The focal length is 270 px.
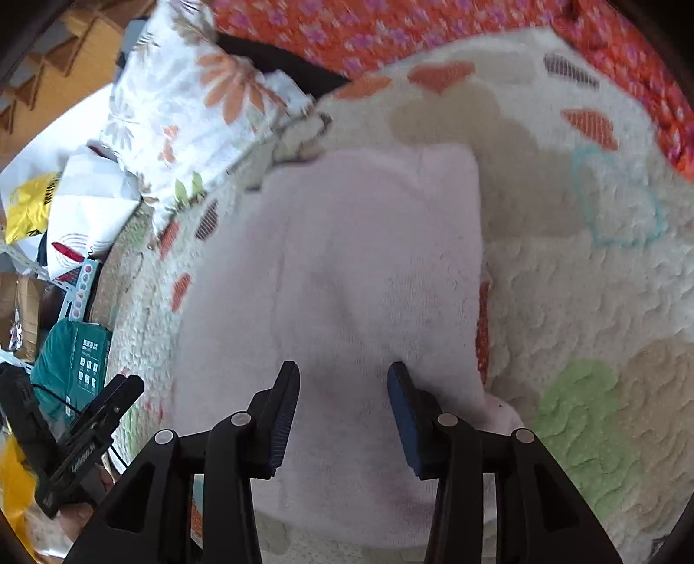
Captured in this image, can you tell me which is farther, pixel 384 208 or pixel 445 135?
pixel 445 135

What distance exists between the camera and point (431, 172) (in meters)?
0.164

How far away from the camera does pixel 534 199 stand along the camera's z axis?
138 millimetres

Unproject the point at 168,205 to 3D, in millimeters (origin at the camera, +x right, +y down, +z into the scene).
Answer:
(-361, -194, 445)

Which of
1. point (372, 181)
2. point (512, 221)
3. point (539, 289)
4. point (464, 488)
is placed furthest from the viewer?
point (372, 181)

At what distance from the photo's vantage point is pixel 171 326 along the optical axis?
33.6 cm

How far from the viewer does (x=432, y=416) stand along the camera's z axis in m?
0.079

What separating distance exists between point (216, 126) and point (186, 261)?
0.226 m

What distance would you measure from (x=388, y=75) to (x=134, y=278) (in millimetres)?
679

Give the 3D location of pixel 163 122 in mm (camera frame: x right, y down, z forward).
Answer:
(-318, -314, 314)

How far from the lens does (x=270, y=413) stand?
3.25 inches

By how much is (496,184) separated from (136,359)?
0.561 meters

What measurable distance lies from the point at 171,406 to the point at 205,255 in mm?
211

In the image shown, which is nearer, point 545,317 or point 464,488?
point 464,488

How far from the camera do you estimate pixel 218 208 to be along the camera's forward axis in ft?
1.205

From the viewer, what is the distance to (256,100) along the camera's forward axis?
0.311m

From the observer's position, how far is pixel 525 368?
0.112 m

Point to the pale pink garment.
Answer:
(369, 260)
